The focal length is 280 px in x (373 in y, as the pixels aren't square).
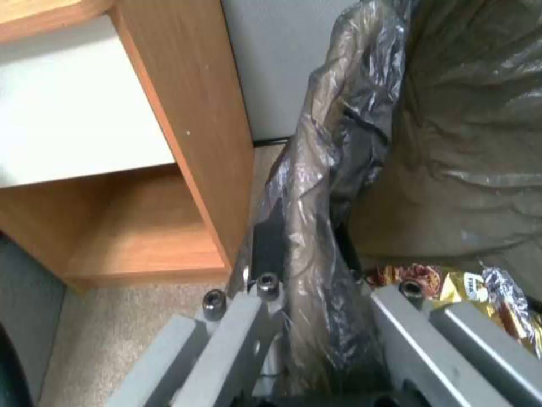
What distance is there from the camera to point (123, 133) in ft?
1.153

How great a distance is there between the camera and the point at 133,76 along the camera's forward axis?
30.2cm

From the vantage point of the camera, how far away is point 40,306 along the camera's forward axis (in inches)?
23.07

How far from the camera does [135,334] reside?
58.9cm

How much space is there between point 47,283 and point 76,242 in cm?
8.5

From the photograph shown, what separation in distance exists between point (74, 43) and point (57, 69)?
1.56 inches

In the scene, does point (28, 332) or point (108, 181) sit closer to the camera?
point (28, 332)

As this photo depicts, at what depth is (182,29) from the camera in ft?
1.235

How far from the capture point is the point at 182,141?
367mm

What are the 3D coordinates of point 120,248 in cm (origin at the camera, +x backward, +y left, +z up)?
(-61.4, 33.5, -7.0)

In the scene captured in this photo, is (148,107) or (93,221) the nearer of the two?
(148,107)

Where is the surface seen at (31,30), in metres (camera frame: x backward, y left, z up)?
(-0.256, 0.224, 0.124)

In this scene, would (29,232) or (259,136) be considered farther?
(259,136)

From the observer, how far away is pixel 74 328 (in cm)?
61.9

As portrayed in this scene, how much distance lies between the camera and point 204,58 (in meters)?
0.445

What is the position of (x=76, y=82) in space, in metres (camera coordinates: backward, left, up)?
(-0.308, 0.218, 0.105)

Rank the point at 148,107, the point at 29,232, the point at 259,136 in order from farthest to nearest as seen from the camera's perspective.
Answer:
the point at 259,136
the point at 29,232
the point at 148,107

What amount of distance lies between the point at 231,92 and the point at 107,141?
0.275 meters

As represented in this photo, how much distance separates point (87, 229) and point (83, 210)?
0.036 m

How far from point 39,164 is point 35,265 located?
0.293 m

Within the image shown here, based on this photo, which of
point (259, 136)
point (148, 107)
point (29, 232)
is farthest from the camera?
point (259, 136)

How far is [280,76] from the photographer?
0.603 metres

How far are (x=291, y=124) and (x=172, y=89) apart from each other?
392 mm
